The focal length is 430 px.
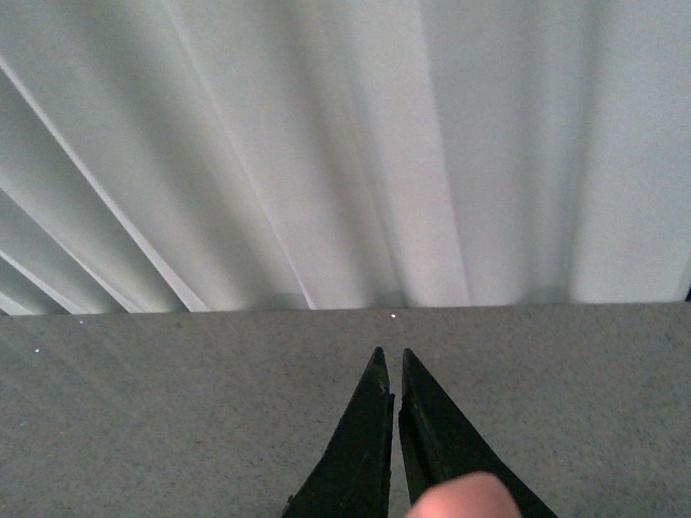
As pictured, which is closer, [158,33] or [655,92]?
[655,92]

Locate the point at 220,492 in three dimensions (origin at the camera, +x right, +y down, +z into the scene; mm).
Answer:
(-133, 242, 452)

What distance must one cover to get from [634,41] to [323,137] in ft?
0.85

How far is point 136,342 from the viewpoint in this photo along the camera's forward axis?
65.4 centimetres

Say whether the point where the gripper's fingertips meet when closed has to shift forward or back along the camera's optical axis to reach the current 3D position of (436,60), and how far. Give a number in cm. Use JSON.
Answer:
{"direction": "forward", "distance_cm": 21.8}

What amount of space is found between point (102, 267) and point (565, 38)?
24.62 inches

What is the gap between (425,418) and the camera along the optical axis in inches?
2.93

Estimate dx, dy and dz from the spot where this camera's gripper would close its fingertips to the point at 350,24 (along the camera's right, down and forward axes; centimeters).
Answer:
(-0.5, -20.9, 23.0)

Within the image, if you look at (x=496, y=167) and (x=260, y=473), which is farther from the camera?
(x=260, y=473)

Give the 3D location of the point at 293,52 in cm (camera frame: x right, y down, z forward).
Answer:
(-4.5, -18.0, 36.2)

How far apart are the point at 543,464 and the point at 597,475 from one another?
1.70 inches

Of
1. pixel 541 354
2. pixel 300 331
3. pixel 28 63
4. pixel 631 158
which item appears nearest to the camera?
pixel 631 158

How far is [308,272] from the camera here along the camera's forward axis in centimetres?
54.7

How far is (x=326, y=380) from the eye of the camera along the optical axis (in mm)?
518

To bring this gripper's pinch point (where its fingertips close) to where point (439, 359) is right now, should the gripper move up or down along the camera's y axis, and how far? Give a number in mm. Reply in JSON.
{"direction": "down", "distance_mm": 88}

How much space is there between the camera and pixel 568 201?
0.43m

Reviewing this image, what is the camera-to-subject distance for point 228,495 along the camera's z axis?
44.7cm

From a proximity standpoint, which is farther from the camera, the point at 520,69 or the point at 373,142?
the point at 373,142

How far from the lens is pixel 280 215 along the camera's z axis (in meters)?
0.48

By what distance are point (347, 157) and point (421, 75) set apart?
138mm

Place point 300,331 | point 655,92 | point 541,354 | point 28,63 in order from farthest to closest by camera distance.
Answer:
point 300,331
point 541,354
point 28,63
point 655,92

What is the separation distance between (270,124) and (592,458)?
0.42 m

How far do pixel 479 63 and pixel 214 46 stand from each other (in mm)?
210

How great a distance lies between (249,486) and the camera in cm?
44.9

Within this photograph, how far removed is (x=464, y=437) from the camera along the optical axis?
0.230 feet

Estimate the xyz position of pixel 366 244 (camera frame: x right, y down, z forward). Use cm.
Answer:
(2.5, -2.5, 53.4)

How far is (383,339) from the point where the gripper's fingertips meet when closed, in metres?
0.45
